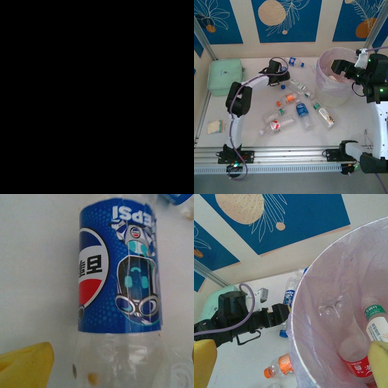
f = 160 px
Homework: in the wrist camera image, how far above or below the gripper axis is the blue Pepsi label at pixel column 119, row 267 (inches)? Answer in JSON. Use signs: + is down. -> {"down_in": -2}
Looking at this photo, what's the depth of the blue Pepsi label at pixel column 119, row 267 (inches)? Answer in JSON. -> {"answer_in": 3}
